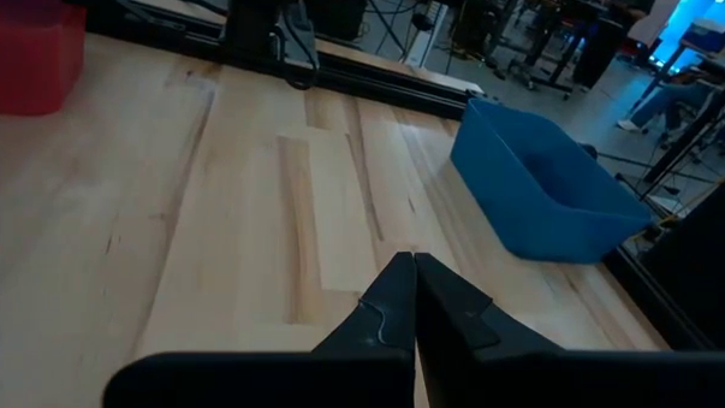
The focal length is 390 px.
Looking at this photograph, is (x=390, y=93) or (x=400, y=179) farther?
(x=390, y=93)

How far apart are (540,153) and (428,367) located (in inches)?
17.52

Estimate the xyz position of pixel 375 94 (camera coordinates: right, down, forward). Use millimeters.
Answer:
(17, -140, 500)

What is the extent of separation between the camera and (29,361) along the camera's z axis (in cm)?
16.9

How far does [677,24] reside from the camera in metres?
3.954

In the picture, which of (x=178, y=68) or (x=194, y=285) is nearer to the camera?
(x=194, y=285)

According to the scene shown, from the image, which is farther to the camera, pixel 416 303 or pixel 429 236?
pixel 429 236

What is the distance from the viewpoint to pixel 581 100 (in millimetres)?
4313

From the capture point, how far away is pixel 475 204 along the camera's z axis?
0.386 m

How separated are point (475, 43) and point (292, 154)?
4368 millimetres

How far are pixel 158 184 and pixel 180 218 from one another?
0.119ft

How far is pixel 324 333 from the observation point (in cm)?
22.3

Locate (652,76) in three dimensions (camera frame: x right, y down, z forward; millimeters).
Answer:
(3293, -1448, 4293)

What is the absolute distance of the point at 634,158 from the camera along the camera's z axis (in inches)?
131.30

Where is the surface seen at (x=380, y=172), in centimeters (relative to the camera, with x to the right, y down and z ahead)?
(1.8, -3.0, 37.5)

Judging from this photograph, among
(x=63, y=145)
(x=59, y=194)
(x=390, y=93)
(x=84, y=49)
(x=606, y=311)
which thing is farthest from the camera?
(x=390, y=93)

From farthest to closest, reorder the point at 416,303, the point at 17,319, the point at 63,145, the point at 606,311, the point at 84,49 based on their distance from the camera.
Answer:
the point at 84,49 > the point at 606,311 > the point at 63,145 > the point at 17,319 > the point at 416,303

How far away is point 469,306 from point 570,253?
0.320 metres

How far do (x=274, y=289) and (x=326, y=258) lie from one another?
45 mm

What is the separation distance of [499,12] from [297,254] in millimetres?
4550

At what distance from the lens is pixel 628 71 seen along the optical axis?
175.32 inches

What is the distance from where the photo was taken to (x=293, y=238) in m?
0.273

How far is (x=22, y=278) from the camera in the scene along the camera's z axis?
0.640 ft
